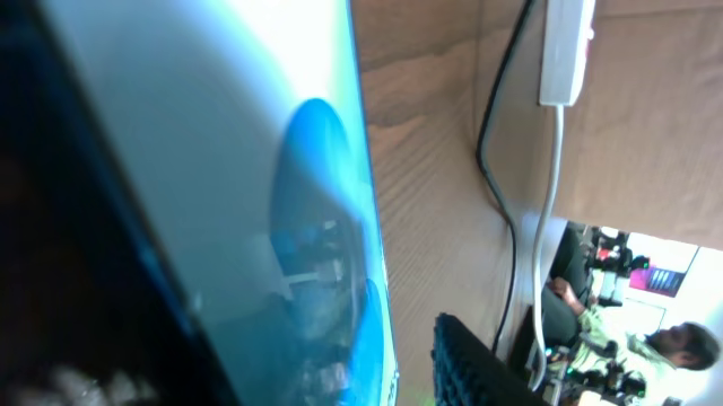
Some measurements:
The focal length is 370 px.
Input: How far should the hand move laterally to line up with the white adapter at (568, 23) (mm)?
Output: 149 mm to the right
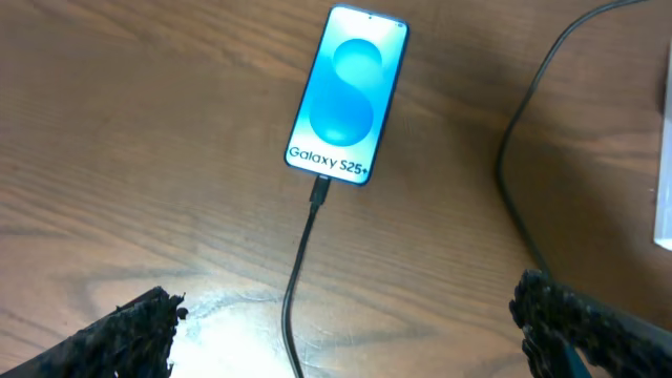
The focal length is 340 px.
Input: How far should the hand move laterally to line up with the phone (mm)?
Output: 6 mm to the right
